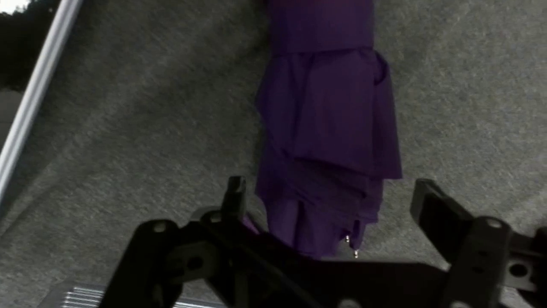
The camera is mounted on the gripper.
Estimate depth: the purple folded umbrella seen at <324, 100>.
About 125 millimetres
